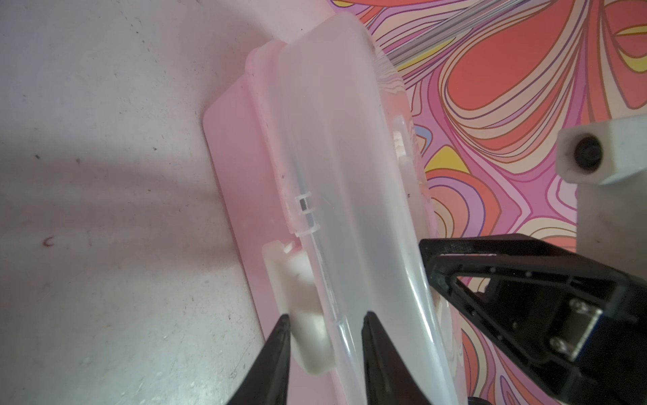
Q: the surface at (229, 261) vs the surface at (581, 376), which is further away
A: the surface at (229, 261)
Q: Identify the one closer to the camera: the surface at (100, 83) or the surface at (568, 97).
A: the surface at (100, 83)
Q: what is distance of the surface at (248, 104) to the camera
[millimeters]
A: about 139mm
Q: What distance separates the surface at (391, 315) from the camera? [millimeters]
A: about 124mm
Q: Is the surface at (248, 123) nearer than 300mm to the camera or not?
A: yes
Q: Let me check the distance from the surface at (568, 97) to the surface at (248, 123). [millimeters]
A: about 722mm
